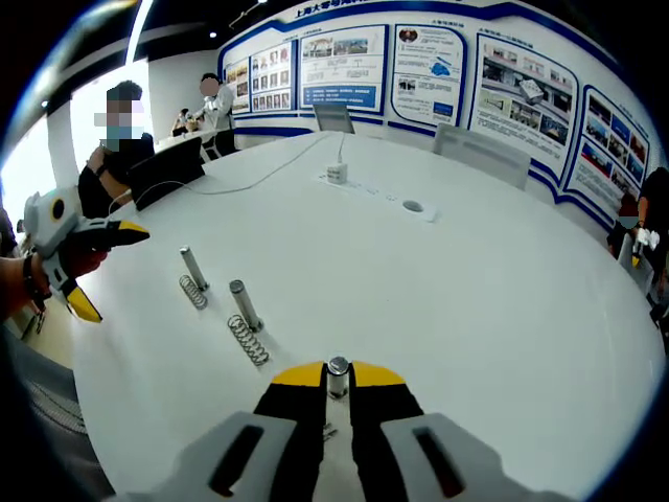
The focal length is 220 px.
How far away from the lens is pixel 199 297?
20.0 cm

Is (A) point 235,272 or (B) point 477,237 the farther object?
(B) point 477,237

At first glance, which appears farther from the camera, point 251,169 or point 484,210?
point 251,169

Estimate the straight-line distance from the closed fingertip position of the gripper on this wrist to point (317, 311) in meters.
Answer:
0.083

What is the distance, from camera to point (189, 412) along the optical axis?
11.4 cm

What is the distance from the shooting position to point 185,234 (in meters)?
0.295

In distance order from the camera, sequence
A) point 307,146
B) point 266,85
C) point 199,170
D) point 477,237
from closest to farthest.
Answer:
point 477,237
point 199,170
point 307,146
point 266,85

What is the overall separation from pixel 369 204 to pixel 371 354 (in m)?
0.267

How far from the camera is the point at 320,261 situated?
0.256 metres

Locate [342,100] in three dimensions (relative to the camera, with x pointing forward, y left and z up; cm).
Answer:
(193.5, -3.8, 170.0)

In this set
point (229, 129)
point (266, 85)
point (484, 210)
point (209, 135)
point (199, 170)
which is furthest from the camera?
point (266, 85)

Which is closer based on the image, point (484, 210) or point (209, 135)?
point (484, 210)

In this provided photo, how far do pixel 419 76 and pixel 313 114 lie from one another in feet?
4.502

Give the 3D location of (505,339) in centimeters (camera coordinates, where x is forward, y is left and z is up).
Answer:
(17.3, -17.7, -8.6)

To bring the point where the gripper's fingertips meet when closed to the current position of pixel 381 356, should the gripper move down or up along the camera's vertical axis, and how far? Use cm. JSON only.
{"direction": "down", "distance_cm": 2.0}

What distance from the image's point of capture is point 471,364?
0.158 metres

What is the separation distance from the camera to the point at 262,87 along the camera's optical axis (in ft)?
7.834

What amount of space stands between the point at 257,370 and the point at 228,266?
0.460ft

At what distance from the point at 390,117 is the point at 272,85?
187.3cm

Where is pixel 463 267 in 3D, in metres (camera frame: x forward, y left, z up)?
(0.258, -0.165, -0.011)

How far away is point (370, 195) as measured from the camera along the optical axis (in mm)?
404

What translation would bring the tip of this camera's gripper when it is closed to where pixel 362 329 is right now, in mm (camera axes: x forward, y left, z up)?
(64, -17, -2)

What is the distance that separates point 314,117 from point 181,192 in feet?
7.846

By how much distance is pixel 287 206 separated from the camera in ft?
1.172

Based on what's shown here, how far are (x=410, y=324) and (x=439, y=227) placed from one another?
0.659 feet

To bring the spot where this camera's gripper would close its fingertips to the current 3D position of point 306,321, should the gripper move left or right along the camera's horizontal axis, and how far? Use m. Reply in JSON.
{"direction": "left", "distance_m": 0.033}

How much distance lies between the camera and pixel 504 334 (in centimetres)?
17.8
